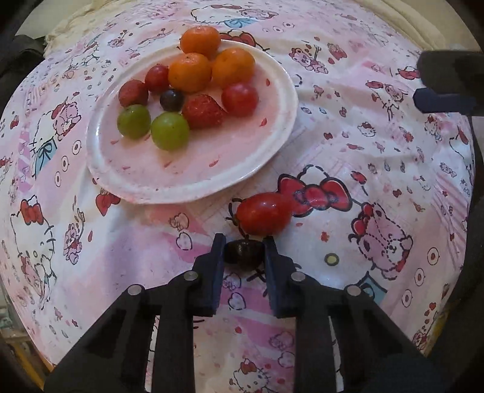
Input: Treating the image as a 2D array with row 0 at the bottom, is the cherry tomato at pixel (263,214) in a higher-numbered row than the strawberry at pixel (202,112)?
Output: no
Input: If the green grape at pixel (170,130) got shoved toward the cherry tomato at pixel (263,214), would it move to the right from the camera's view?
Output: yes
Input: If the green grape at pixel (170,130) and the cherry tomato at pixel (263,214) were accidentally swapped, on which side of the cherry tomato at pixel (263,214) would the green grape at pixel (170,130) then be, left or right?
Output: right
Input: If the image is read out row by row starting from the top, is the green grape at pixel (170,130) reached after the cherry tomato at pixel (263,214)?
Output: no
